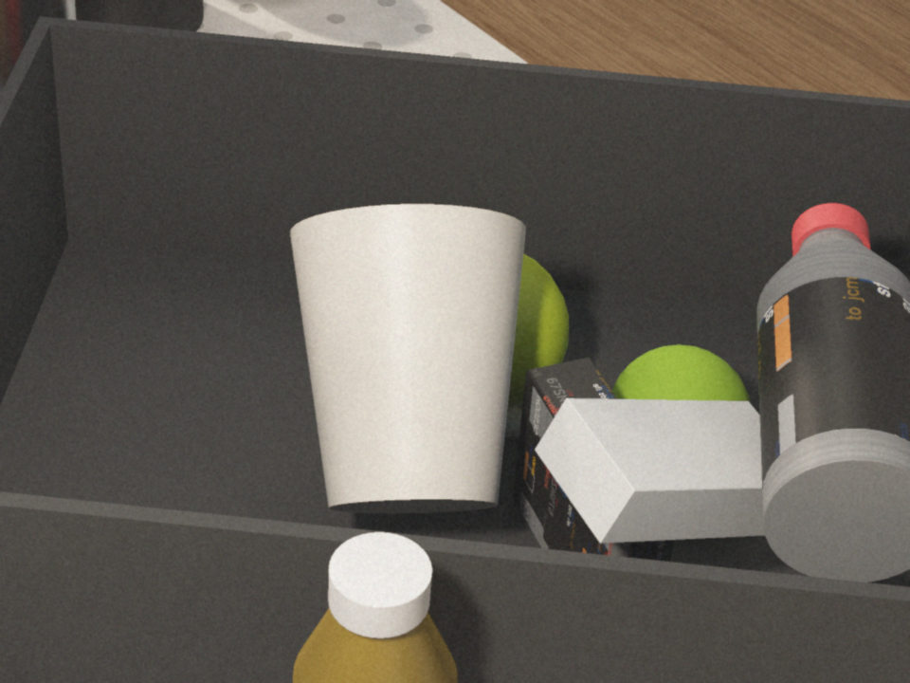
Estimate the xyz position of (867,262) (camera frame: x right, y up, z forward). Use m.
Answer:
(0.152, 0.029, 0.717)

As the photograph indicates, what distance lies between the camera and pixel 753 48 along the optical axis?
292.0 cm

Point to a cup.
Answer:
(409, 352)

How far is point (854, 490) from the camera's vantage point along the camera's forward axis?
2.127ft

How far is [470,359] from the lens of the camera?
2.342 feet

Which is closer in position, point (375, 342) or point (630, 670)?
point (630, 670)

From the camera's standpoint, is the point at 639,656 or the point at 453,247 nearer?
the point at 639,656

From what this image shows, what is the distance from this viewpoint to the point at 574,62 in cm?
286.2

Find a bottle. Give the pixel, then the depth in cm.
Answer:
[836,403], 66.0 cm

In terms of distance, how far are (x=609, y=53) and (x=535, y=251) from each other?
202.3 cm

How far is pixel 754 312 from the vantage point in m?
0.916

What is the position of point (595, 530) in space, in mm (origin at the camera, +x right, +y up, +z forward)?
(48, -65, 669)

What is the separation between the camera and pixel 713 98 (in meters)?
0.848

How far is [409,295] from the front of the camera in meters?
0.707

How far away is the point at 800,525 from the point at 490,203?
0.928ft

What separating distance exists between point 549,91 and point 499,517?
19.0 cm

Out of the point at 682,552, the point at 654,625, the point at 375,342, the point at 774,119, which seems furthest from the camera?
the point at 774,119

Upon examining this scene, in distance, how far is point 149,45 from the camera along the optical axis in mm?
857

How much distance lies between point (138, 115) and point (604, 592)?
0.366 metres
